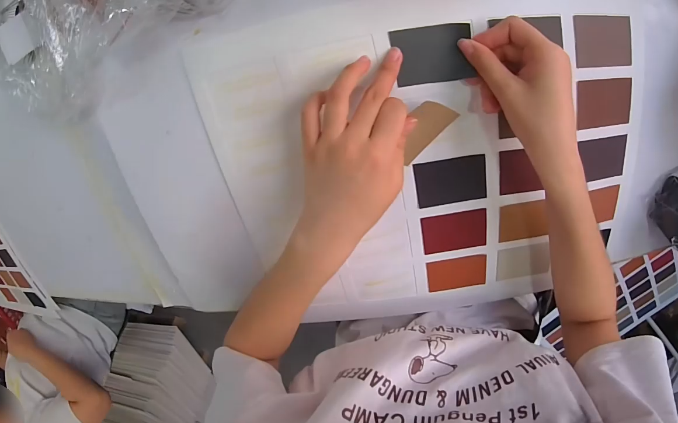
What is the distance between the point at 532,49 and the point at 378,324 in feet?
1.26

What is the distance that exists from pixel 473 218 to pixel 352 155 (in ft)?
0.54

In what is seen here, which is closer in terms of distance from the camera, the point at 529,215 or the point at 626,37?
the point at 626,37

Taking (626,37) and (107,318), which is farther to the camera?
(107,318)

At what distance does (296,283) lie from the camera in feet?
1.02

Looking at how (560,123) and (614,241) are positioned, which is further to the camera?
(614,241)

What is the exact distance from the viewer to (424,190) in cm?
33.1

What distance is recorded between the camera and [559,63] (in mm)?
198

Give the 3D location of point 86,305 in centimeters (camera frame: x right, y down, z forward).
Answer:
(-66.4, 25.8, 74.8)

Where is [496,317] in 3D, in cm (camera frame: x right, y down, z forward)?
(19.9, 13.7, 41.0)

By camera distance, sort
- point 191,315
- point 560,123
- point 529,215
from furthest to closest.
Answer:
point 191,315, point 529,215, point 560,123

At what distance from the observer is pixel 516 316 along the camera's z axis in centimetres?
40.2

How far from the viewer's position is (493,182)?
12.52 inches

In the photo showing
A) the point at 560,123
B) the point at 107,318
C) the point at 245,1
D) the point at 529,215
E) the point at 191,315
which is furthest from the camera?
the point at 191,315

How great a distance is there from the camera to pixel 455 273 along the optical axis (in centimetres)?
38.3

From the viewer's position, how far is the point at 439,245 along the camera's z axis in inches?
14.35

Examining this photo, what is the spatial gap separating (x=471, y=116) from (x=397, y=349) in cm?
21.3

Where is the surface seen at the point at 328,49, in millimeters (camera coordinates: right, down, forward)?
(-9, -130, 267)

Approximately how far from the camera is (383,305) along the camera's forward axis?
1.385 ft

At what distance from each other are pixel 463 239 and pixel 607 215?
7.18 inches

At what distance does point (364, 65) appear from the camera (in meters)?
0.26

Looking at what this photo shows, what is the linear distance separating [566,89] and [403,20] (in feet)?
0.45

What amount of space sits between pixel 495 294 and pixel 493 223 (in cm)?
11.0
